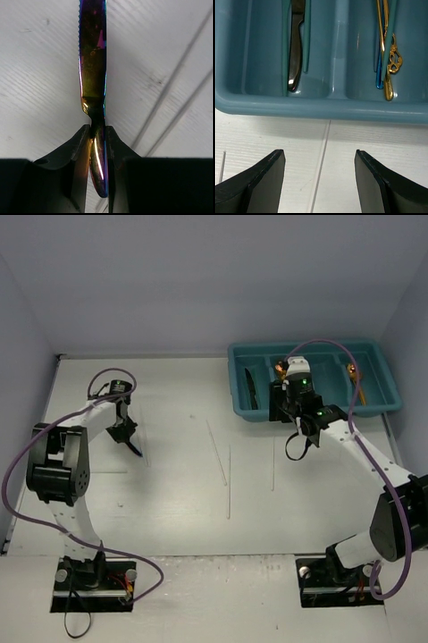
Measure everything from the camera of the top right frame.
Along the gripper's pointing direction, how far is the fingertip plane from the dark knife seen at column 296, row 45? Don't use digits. twenty centimetres
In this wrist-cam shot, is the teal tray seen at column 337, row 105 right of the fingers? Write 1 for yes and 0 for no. 1
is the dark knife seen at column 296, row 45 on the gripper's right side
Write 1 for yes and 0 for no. 0
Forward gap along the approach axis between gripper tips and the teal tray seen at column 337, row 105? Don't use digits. seven centimetres
